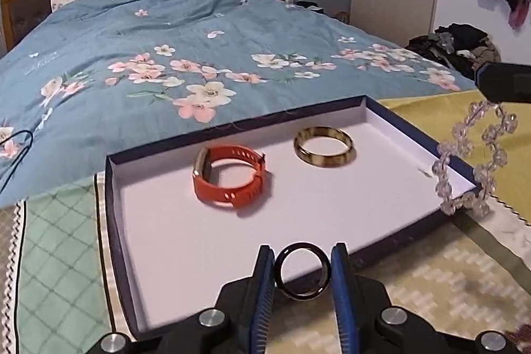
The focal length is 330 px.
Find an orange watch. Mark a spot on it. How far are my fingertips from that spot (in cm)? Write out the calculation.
Where the fingertips would meet: pixel (300, 257), depth: about 13.1 cm
Orange watch: pixel (239, 196), depth: about 26.0 cm
Forward = object depth - fingertip depth = 26.0 - 13.1 = 12.9 cm
Right of the fingertips: about -4.9 cm
Down from the fingertips: about -1.4 cm
Straight-line distance = sqrt(forward^2 + right^2 + down^2) = sqrt(12.9^2 + (-4.9)^2 + (-1.4)^2) = 13.9 cm
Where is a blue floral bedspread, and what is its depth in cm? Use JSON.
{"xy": [164, 59], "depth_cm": 76.1}
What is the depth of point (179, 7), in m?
1.456
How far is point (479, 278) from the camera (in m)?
0.218
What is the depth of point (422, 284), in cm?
21.6
